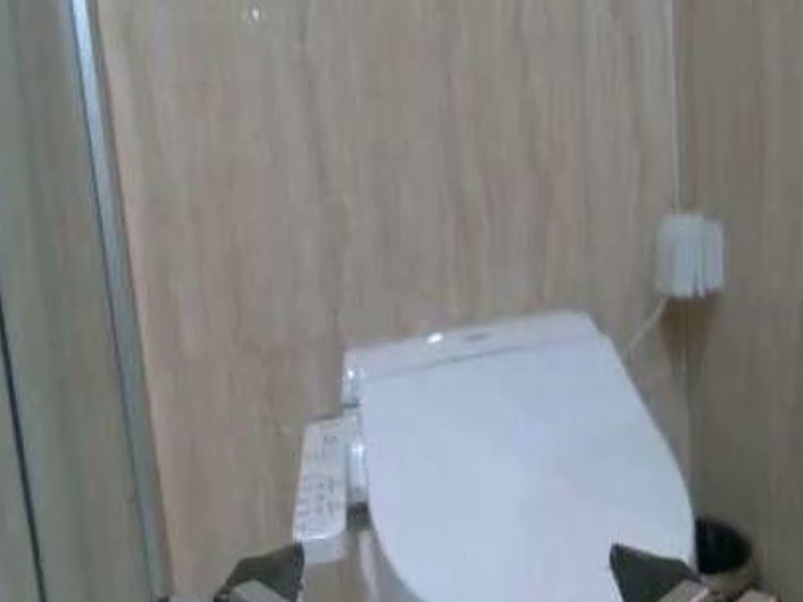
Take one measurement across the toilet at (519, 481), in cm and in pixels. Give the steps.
Physical span ≈ 36.2 cm
Endpoints: (366, 507), (670, 457)
Span in the image = √((670 − 366)² + (507 − 457)²) = 308 px
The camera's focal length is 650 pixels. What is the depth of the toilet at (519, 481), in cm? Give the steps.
Distance = focal length × physical span ÷ span in the image = 650 × 36.2 ÷ 308 = 76.4 cm
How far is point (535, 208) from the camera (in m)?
1.268
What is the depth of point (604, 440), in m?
0.792
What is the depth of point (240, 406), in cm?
123.3
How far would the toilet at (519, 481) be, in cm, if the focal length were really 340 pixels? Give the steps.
Distance = focal length × physical span ÷ span in the image = 340 × 36.2 ÷ 308 = 40.0 cm
